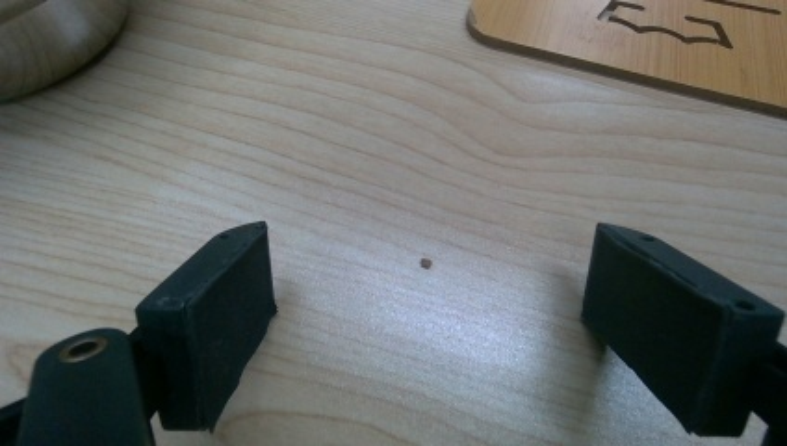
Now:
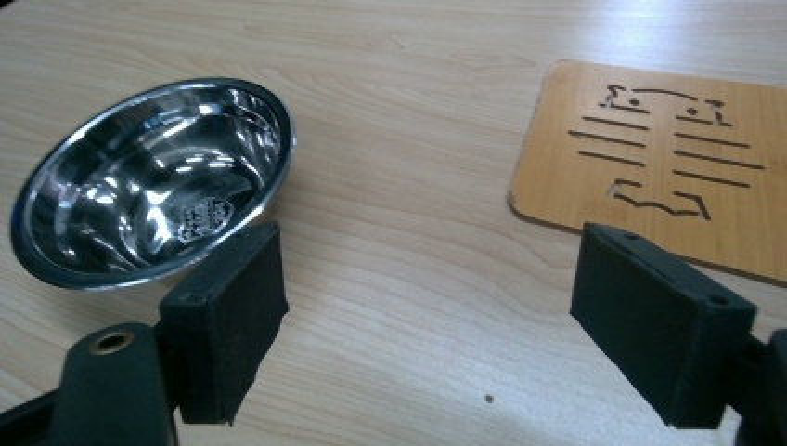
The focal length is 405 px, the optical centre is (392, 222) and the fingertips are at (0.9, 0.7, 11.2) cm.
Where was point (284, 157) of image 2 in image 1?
out of view
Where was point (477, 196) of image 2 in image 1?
[424, 17]
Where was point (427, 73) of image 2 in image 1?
out of view
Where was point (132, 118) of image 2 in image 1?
out of view
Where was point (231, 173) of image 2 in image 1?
out of view
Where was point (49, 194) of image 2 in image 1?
out of view
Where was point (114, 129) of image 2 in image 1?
out of view
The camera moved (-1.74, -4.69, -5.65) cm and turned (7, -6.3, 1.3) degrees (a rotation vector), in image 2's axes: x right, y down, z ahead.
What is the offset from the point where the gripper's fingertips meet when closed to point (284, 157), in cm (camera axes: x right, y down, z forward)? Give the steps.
In image 1: out of view, so can't triangulate
Depth by eye: about 18.7 cm
Right of the camera = (x - centre x) * depth / focal length = (284 - 392) * 18.7 / 405 = -5.0 cm
Down from the camera = (y - centre y) * depth / focal length = (157 - 222) * 18.7 / 405 = -3.0 cm
Offset = (right, down, depth) - fingertips = (-5.0, -3.0, 18.7) - (0.9, 0.7, 11.2) = (-5.9, -3.7, 7.5) cm
Would the fingertips close on that exact spot? no
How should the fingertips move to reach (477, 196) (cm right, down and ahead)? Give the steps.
In image 1: (424, 17)
Lens distortion: small
Corrected for the turn = (424, 17) rotated by (-7, 6.3, -1.3) degrees = (463, 72)
Shift in y = 72 - 196 = -124 px
Pixels from centre = 72 - 222 = -150 px
Depth = (focal length * move down - pixels from centre * move ahead) / shift = (405 * (-4.69) - (-150) * (-5.65)) / (-124) = (-1899.45 - 847.5) / (-124) = -2746.95 / (-124) = 22.2 cm
Right of the camera = (x - centre x) * depth / focal length = (477 - 392) * 22.2 / 405 = 4.7 cm
Down from the camera = (y - centre y) * depth / focal length = (196 - 222) * 22.2 / 405 = -1.4 cm
Offset = (right, down, depth) - fingertips = (4.7, -1.4, 22.2) - (0.9, 0.7, 11.2) = (3.8, -2.1, 11.0) cm
Would the fingertips close on that exact spot? no
